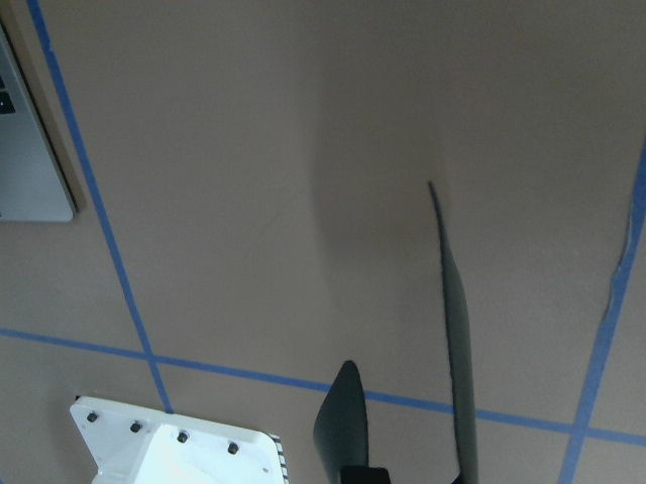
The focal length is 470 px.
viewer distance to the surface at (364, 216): 32.5 cm
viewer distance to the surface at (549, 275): 30.7 cm
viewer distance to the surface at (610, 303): 30.4 cm
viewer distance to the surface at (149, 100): 32.9 cm
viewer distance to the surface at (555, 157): 27.0 cm
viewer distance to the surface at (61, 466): 65.7 cm
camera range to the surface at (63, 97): 35.0 cm
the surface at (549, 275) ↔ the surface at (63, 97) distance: 37.2 cm
